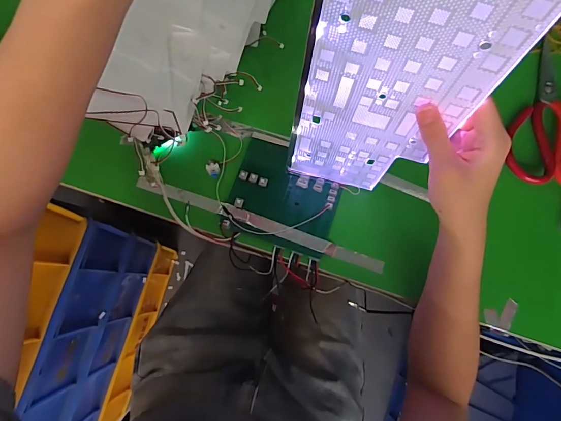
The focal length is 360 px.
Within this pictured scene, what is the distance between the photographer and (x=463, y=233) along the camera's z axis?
0.299 metres

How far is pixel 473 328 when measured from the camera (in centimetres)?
34.8

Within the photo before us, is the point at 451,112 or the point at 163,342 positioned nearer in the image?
the point at 451,112

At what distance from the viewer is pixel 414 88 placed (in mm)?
258

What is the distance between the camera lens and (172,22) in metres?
0.365

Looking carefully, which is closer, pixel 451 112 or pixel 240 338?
pixel 451 112

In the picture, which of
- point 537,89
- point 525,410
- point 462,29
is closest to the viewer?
point 462,29

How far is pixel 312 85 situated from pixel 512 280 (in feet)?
1.347

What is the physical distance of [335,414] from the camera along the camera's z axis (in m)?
0.484

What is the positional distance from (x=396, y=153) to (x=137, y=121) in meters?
0.245

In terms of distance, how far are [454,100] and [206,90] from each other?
0.235 meters

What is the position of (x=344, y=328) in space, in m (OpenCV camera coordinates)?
(0.096, 0.176, 0.546)

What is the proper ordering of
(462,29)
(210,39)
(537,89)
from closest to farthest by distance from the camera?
(462,29), (210,39), (537,89)

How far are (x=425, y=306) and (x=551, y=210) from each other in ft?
0.723

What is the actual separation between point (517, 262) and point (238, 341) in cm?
39.6

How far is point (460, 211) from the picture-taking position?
0.290m

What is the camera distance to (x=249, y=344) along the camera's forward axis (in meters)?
0.525

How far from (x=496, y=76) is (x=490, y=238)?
0.348 meters

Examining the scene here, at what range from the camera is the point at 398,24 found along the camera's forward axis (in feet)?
0.718

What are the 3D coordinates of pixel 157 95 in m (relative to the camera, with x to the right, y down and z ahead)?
(-0.119, -0.111, 0.353)

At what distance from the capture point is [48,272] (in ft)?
1.751

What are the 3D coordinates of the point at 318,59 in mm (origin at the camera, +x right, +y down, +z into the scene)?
(27, -107, 258)

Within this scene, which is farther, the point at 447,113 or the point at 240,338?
the point at 240,338
